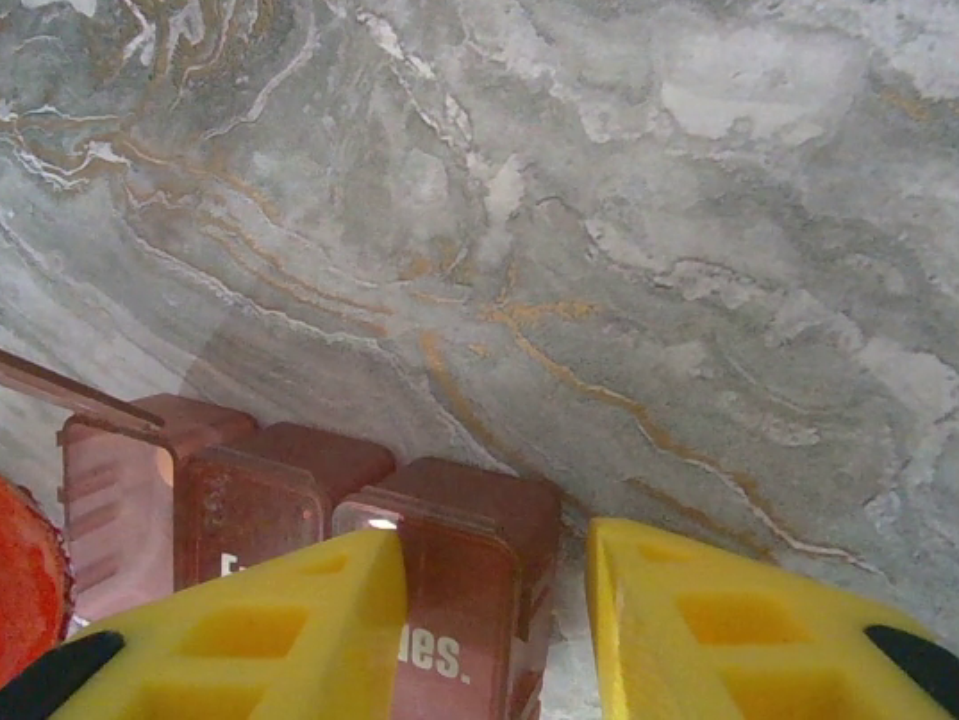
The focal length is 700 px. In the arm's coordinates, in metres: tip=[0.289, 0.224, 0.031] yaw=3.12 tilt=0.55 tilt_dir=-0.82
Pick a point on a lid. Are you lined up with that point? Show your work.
Lid: pixel (256, 497)
Spot straight below the gripper: (494, 556)
Error right in the picture ≈ -0.037 m
Error up in the picture ≈ 0.004 m
Picture right, in the arm's axes = (cos(yaw), sin(yaw)) = (cos(3.12), sin(3.12)) = (-1.000, 0.022)
Picture up, in the arm's axes = (-sin(yaw), cos(yaw)) = (-0.022, -1.000)
Move = error right × picture right + error up × picture up = -0.037 × (-1.000, 0.022) + 0.004 × (-0.022, -1.000) = (0.037, -0.005) m
Goal = tip + move = (0.289, 0.224) + (0.037, -0.005) = (0.326, 0.219) m
Length of the move = √(0.037² + (-0.005)²) = 0.037 m
Lined up (within 0.02 m)? 0.037 ≥ 0.02, so no
